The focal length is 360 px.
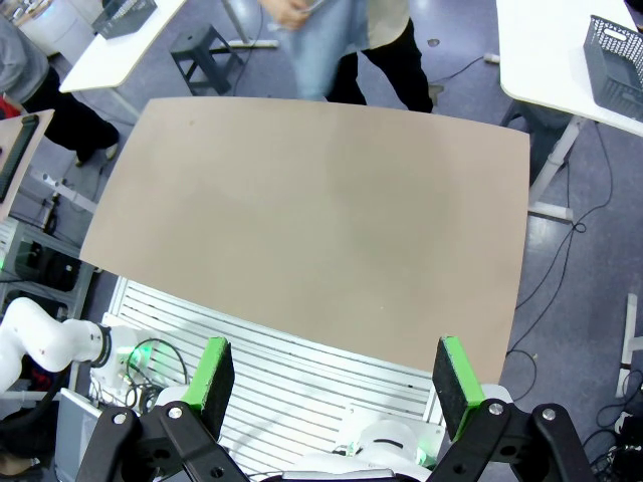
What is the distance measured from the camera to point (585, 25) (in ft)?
2.78

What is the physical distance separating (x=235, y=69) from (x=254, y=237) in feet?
6.50

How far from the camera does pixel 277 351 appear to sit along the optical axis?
894 mm

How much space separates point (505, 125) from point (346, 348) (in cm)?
142.1

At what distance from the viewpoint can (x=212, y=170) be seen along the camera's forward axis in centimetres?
94.2

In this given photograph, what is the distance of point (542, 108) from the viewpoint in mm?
1276

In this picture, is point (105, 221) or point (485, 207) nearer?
point (485, 207)

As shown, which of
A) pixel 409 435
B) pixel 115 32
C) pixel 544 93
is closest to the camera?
pixel 409 435

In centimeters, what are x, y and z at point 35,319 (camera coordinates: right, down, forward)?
(-65.1, 16.3, 63.2)

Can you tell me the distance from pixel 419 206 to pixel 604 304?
4.324ft

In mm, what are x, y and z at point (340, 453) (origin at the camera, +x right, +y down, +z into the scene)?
(40, 484, 767)

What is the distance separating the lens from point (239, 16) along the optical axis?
2559 mm

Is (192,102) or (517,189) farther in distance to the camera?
(192,102)

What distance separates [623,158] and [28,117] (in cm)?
321.6

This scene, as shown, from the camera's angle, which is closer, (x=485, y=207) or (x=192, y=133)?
(x=485, y=207)

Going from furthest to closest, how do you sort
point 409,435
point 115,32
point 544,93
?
point 115,32 → point 544,93 → point 409,435

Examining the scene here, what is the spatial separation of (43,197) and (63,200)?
250 millimetres

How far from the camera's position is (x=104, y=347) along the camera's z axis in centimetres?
85.4

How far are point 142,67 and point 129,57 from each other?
5.693 ft

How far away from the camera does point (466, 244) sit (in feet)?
2.41

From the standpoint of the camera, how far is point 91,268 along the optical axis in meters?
2.01

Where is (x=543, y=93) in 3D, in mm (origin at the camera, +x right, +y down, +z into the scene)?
(602, -421, 809)

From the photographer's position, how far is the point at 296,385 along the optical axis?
85.8 cm
